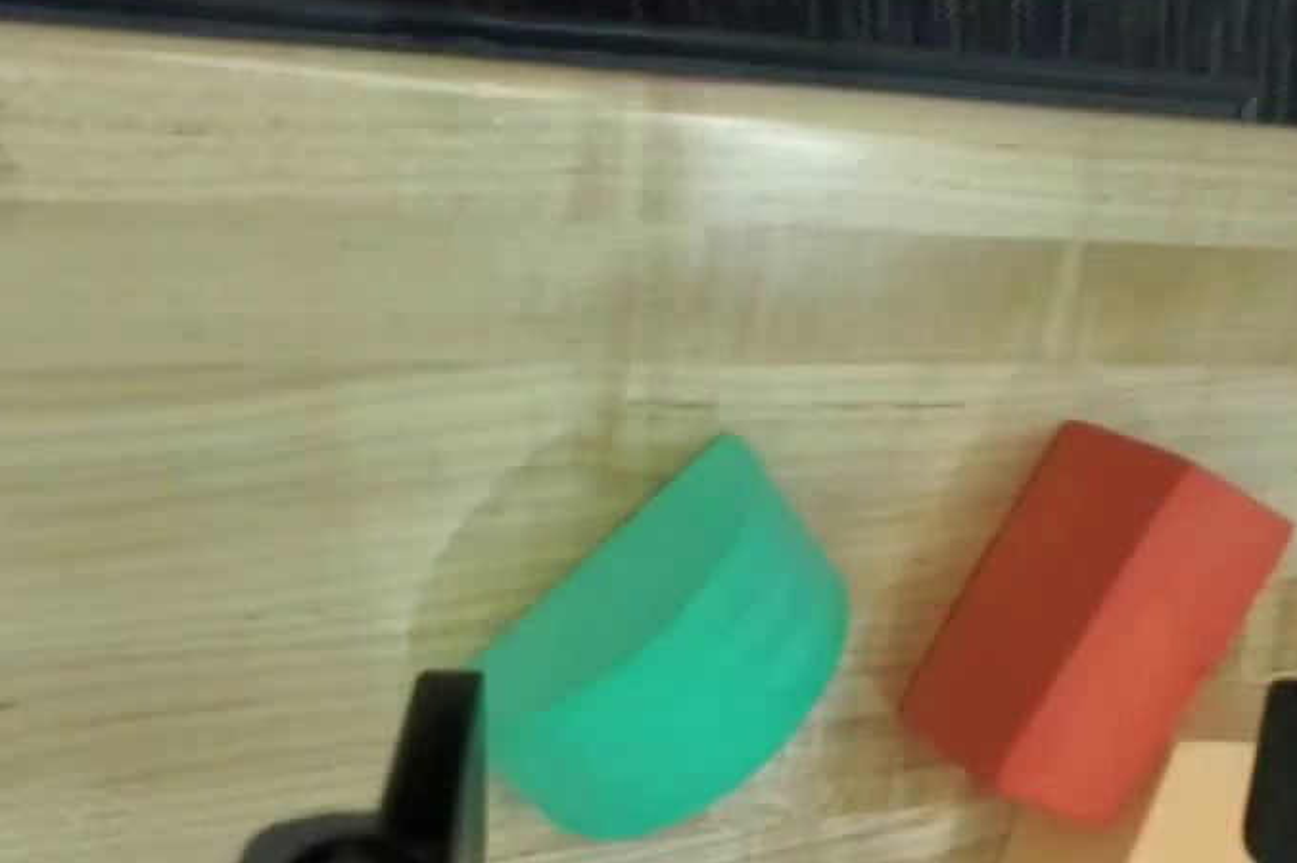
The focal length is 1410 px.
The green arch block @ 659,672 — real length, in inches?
approx. 2.9 inches
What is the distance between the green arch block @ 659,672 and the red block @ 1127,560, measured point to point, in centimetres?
approx. 10.3 centimetres
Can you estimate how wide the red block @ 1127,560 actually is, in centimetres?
approx. 5.2 centimetres
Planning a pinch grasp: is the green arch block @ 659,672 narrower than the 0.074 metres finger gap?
yes
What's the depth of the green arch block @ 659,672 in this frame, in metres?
approx. 0.249 metres
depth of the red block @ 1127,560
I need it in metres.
approx. 0.283 metres
